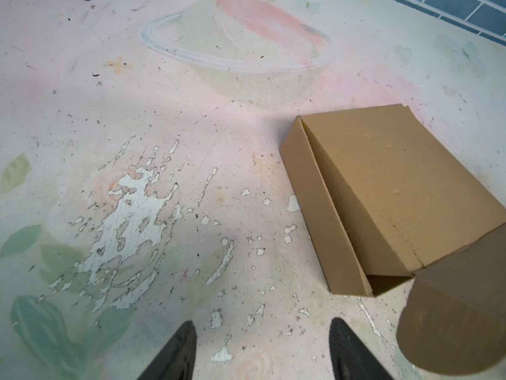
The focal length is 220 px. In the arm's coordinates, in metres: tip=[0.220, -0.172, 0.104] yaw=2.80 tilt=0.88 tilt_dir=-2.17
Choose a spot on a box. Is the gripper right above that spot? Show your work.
Box: at (402, 217)
Spot straight below the gripper: (222, 313)
Offset right in the image: about 0.121 m
Offset up in the image: about 0.063 m
Image right, in the arm's axes = (cos(yaw), sin(yaw)) = (cos(2.80), sin(2.80)) = (-0.942, 0.335)
Image up, in the arm's axes = (-sin(yaw), cos(yaw)) = (-0.335, -0.942)
Move = offset right * image right + offset up * image up = 0.121 * (-0.942, 0.335) + 0.063 * (-0.335, -0.942) = (-0.135, -0.019) m
New position = tip + move = (0.220, -0.172) + (-0.135, -0.019) = (0.085, -0.191) m
Length of the move = sqrt((-0.135)^2 + (-0.019)^2) = 0.136 m
Lined up (within 0.02 m)? 0.136 >= 0.02, so no
